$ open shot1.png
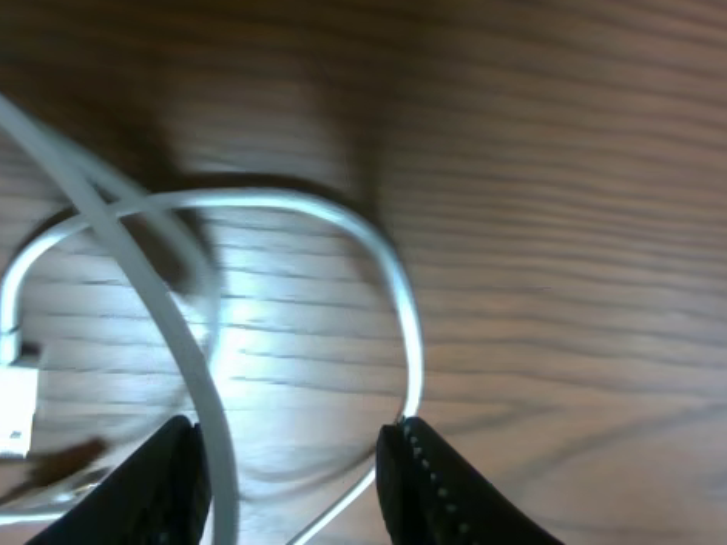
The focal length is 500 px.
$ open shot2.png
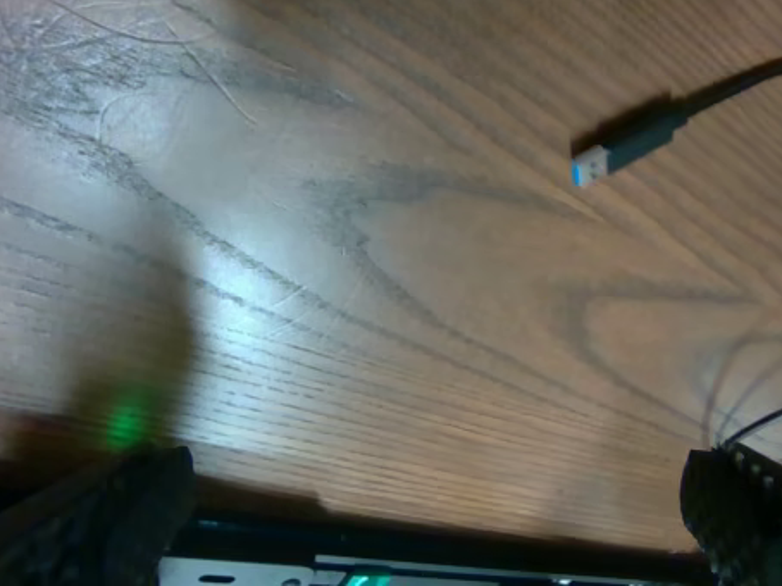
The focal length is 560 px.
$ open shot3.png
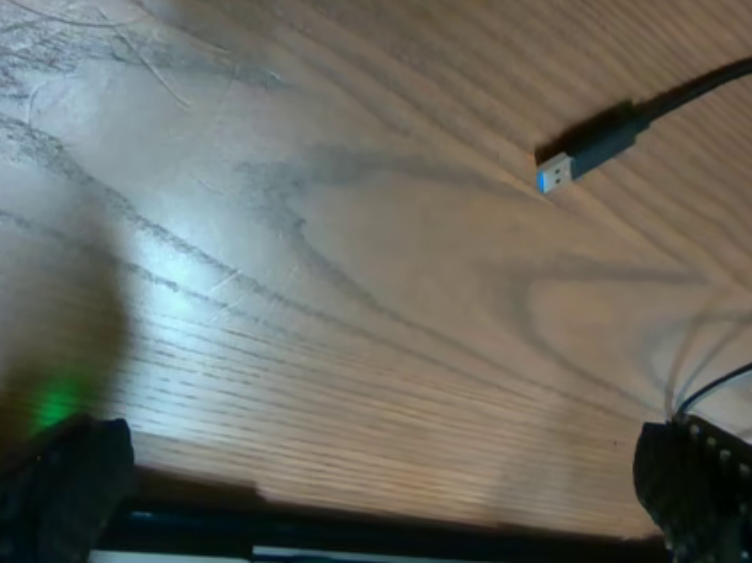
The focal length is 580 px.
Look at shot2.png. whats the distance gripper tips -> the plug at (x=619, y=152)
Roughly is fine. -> 15 centimetres.
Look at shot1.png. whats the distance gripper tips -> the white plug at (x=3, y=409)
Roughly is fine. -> 7 centimetres.
